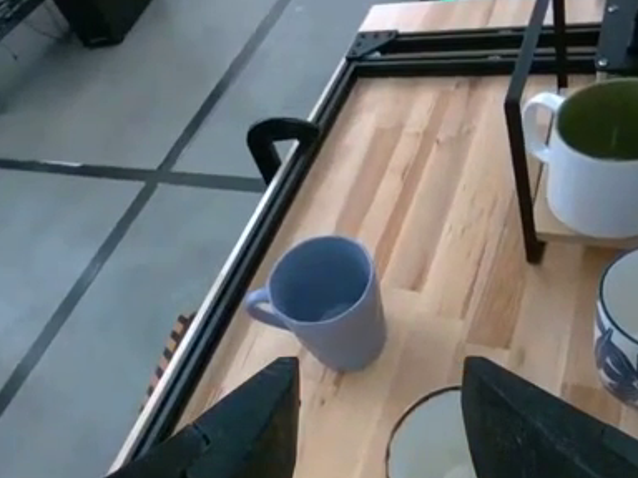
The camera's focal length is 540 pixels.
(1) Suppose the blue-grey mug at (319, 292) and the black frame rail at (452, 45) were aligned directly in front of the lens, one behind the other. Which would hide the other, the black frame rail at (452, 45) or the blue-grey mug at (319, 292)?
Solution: the blue-grey mug
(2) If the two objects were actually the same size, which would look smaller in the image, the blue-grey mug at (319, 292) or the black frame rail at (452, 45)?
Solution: the black frame rail
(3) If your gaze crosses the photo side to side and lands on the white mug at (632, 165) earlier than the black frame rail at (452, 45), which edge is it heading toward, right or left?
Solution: left
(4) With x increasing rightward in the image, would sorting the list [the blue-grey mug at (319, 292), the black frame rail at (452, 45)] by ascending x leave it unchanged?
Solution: yes
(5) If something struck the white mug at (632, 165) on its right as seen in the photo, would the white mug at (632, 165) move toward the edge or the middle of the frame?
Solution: the middle
